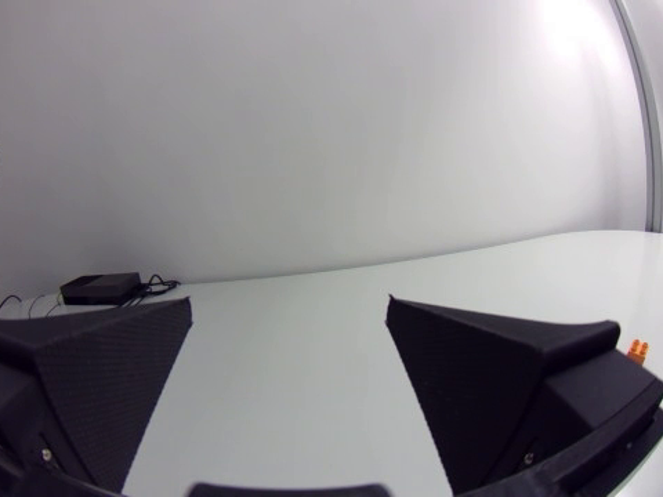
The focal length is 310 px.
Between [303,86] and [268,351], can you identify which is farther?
[303,86]

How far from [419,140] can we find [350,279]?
38.8 centimetres

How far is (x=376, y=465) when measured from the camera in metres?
0.236

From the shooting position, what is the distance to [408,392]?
33.4cm

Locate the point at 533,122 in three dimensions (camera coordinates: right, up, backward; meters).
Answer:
(0.625, 0.355, -0.745)

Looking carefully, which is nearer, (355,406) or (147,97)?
(355,406)

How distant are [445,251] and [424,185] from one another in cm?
19.2

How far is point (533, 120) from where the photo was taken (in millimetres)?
744

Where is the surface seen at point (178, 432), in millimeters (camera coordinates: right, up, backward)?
(-161, -213, -279)

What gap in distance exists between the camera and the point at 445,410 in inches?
2.97

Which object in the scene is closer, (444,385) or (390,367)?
(444,385)

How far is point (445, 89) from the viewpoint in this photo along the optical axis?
710 millimetres

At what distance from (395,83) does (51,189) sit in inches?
42.75

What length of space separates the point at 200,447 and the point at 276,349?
21.3cm

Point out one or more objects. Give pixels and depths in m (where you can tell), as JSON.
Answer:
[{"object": "black box", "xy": [102, 289], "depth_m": 0.651}, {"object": "orange brick", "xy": [640, 351]}]

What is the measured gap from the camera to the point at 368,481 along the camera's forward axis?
8.63 inches

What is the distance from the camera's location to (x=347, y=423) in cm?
30.0

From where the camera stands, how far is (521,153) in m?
0.768
